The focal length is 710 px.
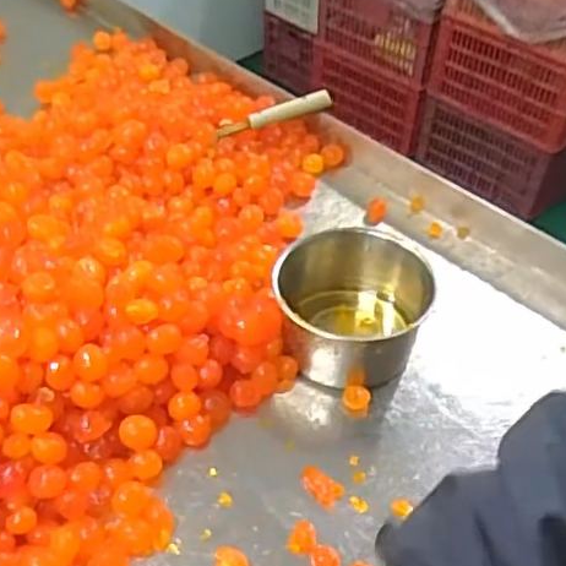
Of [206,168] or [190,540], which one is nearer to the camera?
[190,540]

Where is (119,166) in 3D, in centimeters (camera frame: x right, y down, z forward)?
(-20.8, -14.6, 91.2)

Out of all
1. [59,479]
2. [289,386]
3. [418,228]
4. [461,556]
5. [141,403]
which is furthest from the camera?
[418,228]

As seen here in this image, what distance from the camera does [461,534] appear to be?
13.23 inches

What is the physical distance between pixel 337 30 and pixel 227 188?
1714 mm

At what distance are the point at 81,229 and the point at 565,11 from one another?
152.7cm

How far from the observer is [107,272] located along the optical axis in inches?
26.76

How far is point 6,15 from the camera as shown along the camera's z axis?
1317mm

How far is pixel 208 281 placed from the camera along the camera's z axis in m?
0.720

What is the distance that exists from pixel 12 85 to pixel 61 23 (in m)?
0.195

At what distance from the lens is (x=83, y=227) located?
740mm

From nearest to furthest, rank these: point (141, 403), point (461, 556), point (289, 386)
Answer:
point (461, 556) → point (141, 403) → point (289, 386)

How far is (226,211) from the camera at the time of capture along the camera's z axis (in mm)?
864

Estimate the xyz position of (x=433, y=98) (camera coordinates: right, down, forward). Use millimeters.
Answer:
(445, -541, 2275)

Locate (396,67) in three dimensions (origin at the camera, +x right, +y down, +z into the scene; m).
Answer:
(0.346, -0.655, 2.360)

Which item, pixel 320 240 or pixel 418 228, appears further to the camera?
pixel 418 228

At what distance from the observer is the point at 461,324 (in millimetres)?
763

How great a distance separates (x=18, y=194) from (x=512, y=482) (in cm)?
62.9

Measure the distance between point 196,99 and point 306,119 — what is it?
0.157m

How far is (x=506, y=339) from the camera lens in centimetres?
74.4

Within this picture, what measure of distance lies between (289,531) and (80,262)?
31.9 cm

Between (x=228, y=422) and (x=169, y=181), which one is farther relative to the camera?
(x=169, y=181)

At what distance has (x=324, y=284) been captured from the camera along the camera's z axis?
762mm
